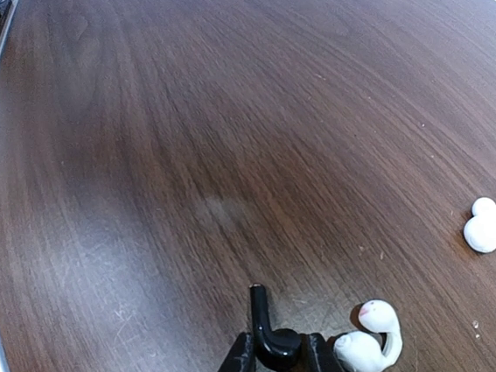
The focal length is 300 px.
What's the camera depth reading for the black earbud? Answer in centimeters. A rough figure will do. Answer in JSON. -> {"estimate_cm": 9}
